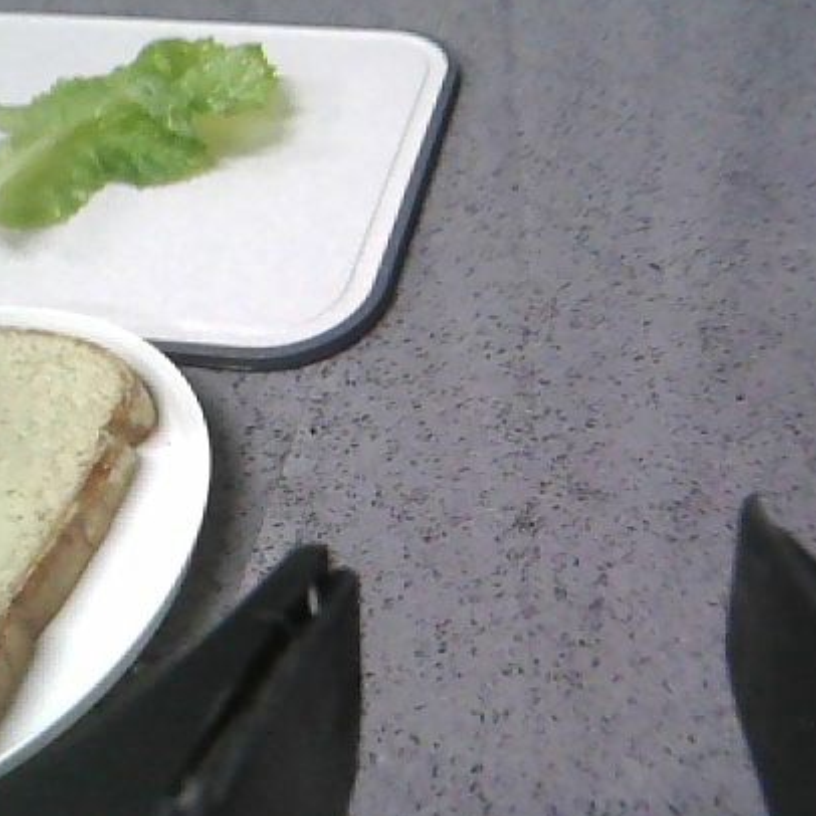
Does hugging the right side of the frame give less or more clearance from the lettuce than hugging the left side? -> More
To approach the lettuce from its side facing away from the gripper, should you come in from the left or right, in the camera's view? -> Left
